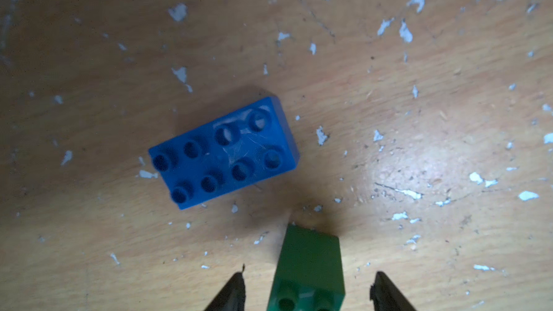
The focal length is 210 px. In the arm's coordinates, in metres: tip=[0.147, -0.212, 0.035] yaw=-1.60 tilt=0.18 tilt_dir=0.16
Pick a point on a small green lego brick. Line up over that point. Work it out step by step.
Small green lego brick: at (307, 284)
Where the gripper would land: (302, 281)
Error right in the picture ≈ 0.002 m
Error up in the picture ≈ 0.004 m
Picture right, in the arm's axes = (cos(yaw), sin(yaw)) = (cos(-1.60), sin(-1.60)) = (-0.029, -1.000)
Picture up, in the arm's axes = (-sin(yaw), cos(yaw)) = (1.000, -0.029)
Move = error right × picture right + error up × picture up = 0.002 × (-0.029, -1.000) + 0.004 × (1.000, -0.029) = (0.004, -0.002) m
Goal = tip + move = (0.147, -0.212) + (0.004, -0.002) = (0.151, -0.214) m
Distance to move = √(0.004² + (-0.002)²) = 0.004 m
Already lined up (within 0.02 m)? 0.004 < 0.02, so yes
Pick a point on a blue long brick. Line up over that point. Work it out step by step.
Blue long brick: at (223, 151)
Where the gripper would land: (302, 281)
Error right in the picture ≈ -0.037 m
Error up in the picture ≈ 0.054 m
Picture right, in the arm's axes = (cos(yaw), sin(yaw)) = (cos(-1.60), sin(-1.60)) = (-0.029, -1.000)
Picture up, in the arm's axes = (-sin(yaw), cos(yaw)) = (1.000, -0.029)
Move = error right × picture right + error up × picture up = -0.037 × (-0.029, -1.000) + 0.054 × (1.000, -0.029) = (0.055, 0.035) m
Goal = tip + move = (0.147, -0.212) + (0.055, 0.035) = (0.202, -0.177) m
Distance to move = √(0.055² + 0.035²) = 0.065 m
Already lined up (within 0.02 m)? 0.065 ≥ 0.02, so no
